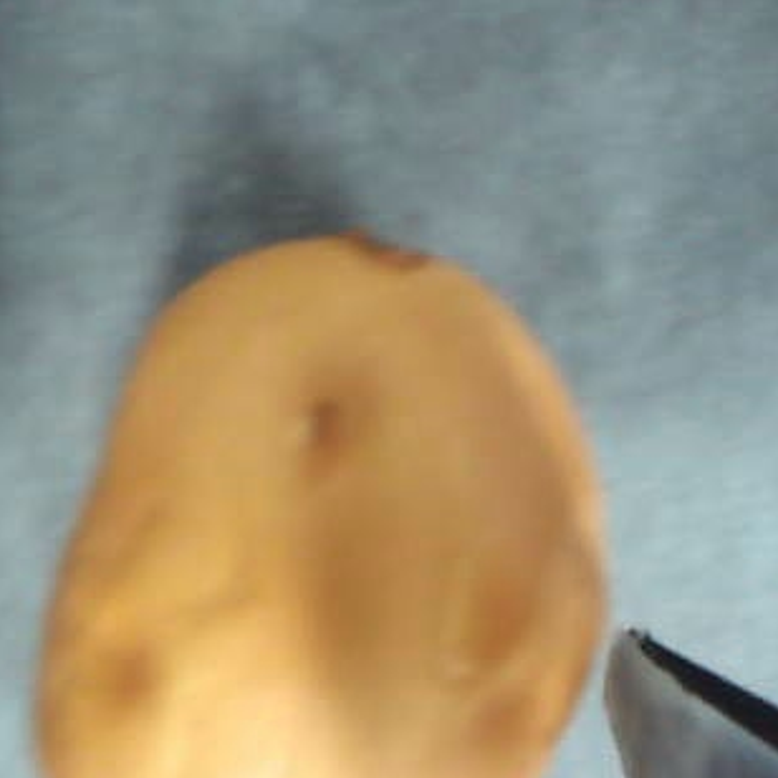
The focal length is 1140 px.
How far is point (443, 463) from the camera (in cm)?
12.0
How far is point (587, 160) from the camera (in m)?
0.157
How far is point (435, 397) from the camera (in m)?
0.122
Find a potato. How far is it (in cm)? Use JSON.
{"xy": [332, 604], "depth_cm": 12.0}
